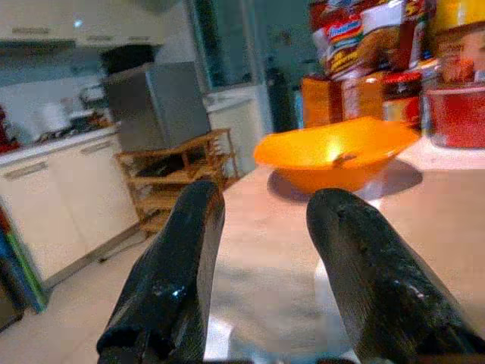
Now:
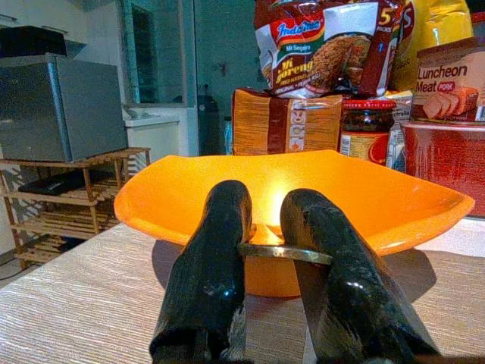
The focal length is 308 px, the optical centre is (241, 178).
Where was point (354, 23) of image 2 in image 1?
[385, 19]
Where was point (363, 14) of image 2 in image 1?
[391, 11]
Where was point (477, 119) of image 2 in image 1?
[476, 80]
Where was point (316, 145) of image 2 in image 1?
[365, 112]
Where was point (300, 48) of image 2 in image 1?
[347, 42]
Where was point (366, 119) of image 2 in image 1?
[400, 88]
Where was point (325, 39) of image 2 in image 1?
[365, 33]
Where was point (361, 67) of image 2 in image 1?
[395, 49]
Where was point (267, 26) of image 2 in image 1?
[321, 30]
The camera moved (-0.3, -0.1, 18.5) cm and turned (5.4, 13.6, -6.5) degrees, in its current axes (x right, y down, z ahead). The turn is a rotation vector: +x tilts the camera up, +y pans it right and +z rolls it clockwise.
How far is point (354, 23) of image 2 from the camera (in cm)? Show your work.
Same point in image 1: (385, 19)
Lens distortion: small
Without the rotation = (385, 19) rotated by (-5.4, -13.6, 6.5) degrees = (313, 76)
Disparity in y = 76 - 23 = 53 px
Pixels from centre = 76 - 178 = -102 px
Depth = (focal length * move down - pixels from centre * move ahead) / disparity = (308 * (-0.1) - (-102) * 18.5) / 53 = (-30.8 - (-1887)) / 53 = 1856.2 / 53 = 35.0 cm
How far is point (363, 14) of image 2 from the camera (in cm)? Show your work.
Same point in image 1: (391, 11)
Lens distortion: small
Without the rotation = (391, 11) rotated by (-5.4, -13.6, 6.5) degrees = (318, 71)
Disparity in y = 71 - 14 = 57 px
Pixels from centre = 71 - 178 = -107 px
Depth = (focal length * move down - pixels from centre * move ahead) / disparity = (308 * (-0.1) - (-107) * 18.5) / 57 = (-30.8 - (-1979.5)) / 57 = 1948.7 / 57 = 34.2 cm
